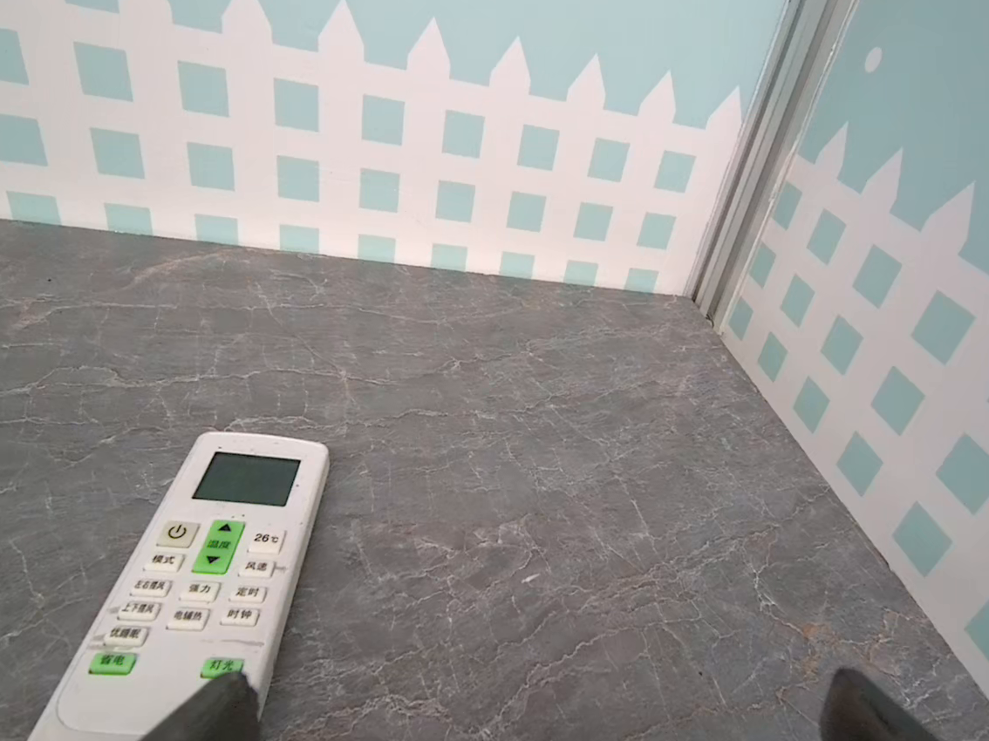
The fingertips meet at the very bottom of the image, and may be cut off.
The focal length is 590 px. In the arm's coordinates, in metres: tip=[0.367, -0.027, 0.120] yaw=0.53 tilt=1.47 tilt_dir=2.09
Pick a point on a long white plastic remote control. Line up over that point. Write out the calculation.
Long white plastic remote control: pixel (188, 625)
Where the gripper would land: below the image
Gap right in the image ≈ -0.097 m
Gap up in the image ≈ 0.070 m
Image right, in the arm's axes = (cos(yaw), sin(yaw)) = (cos(0.53), sin(0.53)) = (0.863, 0.506)
Image up, in the arm's axes = (-sin(yaw), cos(yaw)) = (-0.506, 0.863)
Move = gap right · image right + gap up · image up = -0.097 · (0.863, 0.506) + 0.070 · (-0.506, 0.863) = (-0.119, 0.011) m
Target = tip + move = (0.367, -0.027) + (-0.119, 0.011) = (0.248, -0.016) m
Distance to move = √((-0.119)² + 0.011²) = 0.120 m
Lined up before moving (within 0.02 m)? 0.120 ≥ 0.02, so no
